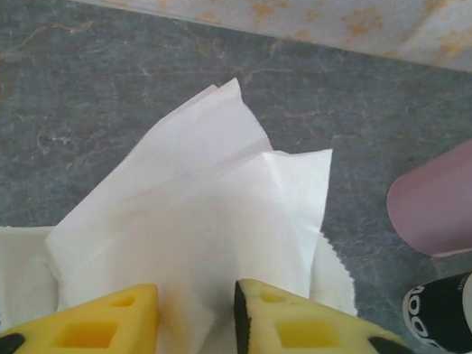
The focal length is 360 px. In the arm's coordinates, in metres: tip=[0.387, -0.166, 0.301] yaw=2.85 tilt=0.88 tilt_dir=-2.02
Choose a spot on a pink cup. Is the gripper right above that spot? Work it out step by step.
Pink cup: at (443, 203)
Spot straight below the gripper: (188, 301)
Offset right in the picture ≈ 0.284 m
Offset up in the picture ≈ 0.100 m
Picture right, in the arm's axes = (cos(yaw), sin(yaw)) = (cos(2.85), sin(2.85)) = (-0.958, 0.287)
Picture up, in the arm's axes = (-sin(yaw), cos(yaw)) = (-0.287, -0.958)
Move = offset right × picture right + offset up × picture up = 0.284 × (-0.958, 0.287) + 0.100 × (-0.287, -0.958) = (-0.301, -0.014) m
Goal = tip + move = (0.387, -0.166) + (-0.301, -0.014) = (0.086, -0.180) m
Length of the move = √((-0.301)² + (-0.014)²) = 0.301 m
Lined up (within 0.02 m)? 0.301 ≥ 0.02, so no
